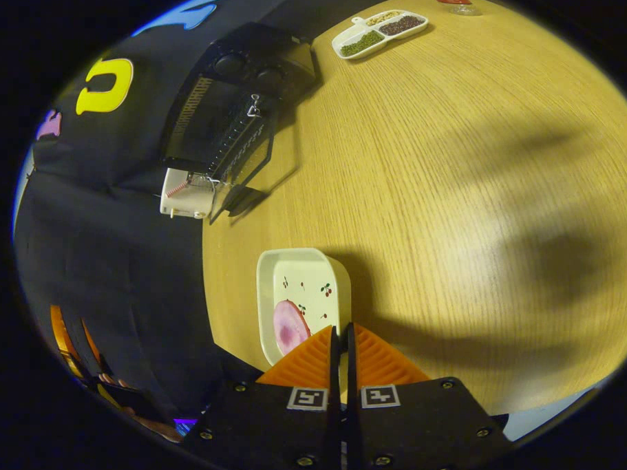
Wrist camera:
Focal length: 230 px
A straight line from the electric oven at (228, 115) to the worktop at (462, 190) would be 0.423 m long.
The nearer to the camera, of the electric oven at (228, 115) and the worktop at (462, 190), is the worktop.
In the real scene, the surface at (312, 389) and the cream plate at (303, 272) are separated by 0.142 m, point to point.
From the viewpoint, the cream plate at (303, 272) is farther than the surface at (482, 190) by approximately 0.098 m.
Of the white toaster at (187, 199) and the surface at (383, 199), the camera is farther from the white toaster at (187, 199).
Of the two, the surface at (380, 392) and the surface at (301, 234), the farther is the surface at (301, 234).
